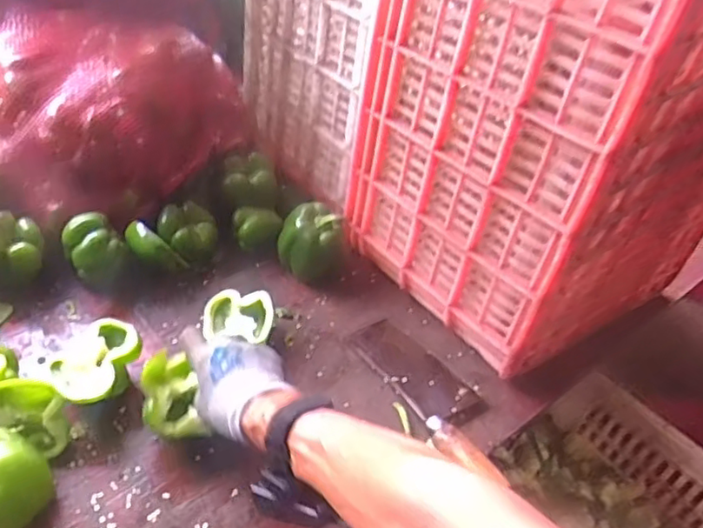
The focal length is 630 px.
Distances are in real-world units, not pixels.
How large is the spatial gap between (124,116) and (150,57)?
0.269 ft

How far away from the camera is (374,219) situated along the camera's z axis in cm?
80.9

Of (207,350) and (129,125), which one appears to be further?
(129,125)

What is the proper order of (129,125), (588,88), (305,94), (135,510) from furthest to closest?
(305,94) → (129,125) → (588,88) → (135,510)

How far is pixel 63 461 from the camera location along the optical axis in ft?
1.820

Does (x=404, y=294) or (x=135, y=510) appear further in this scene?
(x=404, y=294)

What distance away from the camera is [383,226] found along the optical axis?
804 millimetres

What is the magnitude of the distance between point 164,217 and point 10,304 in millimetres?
210

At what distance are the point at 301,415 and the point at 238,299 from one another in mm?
272

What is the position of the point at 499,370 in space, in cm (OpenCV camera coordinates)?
(16.4, 12.0, 73.6)

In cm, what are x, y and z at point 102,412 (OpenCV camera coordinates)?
(-24.9, 14.9, 60.5)

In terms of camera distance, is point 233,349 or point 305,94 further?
point 305,94

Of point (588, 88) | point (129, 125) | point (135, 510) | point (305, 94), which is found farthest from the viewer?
point (305, 94)

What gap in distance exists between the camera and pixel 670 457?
811 mm

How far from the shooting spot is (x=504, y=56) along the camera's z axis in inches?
24.14

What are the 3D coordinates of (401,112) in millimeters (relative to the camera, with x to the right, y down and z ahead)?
(52, -167, 722)

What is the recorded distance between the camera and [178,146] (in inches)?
32.02

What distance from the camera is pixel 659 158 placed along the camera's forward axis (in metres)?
0.644

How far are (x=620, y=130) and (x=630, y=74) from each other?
4.5 cm

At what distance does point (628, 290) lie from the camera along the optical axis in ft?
2.620

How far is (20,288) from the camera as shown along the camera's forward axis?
2.298 feet

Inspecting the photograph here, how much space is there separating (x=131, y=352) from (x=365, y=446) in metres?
0.303

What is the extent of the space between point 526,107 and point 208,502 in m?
0.468
